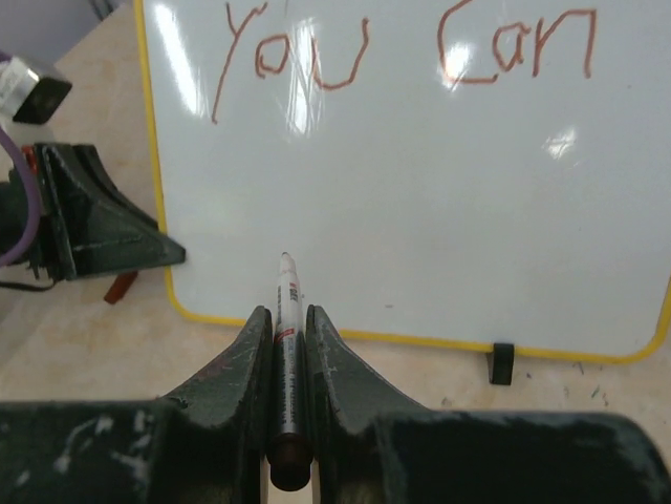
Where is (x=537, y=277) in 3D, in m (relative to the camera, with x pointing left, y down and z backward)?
(-0.130, 0.017, -0.302)

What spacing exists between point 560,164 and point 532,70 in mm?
57

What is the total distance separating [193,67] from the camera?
0.296m

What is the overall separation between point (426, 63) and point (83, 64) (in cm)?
58.4

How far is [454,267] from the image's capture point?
0.310 meters

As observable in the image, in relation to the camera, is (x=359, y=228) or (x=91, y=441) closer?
(x=91, y=441)

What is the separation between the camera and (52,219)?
1.015 ft

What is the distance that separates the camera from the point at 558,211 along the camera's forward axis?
0.287 metres

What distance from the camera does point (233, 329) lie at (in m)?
0.382

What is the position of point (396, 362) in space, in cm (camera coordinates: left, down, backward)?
(-4.7, 8.6, -35.4)

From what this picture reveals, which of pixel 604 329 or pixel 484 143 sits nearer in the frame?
pixel 484 143

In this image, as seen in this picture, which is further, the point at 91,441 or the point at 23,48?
the point at 23,48

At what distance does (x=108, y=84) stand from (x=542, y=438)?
0.701 m

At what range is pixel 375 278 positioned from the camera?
32.3cm

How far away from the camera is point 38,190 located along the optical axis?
0.297 m

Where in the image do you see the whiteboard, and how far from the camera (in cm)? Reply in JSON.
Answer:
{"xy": [448, 201], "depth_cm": 29.7}

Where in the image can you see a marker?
(285,305)

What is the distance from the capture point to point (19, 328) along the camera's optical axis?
399 millimetres

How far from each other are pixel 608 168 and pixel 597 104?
38mm
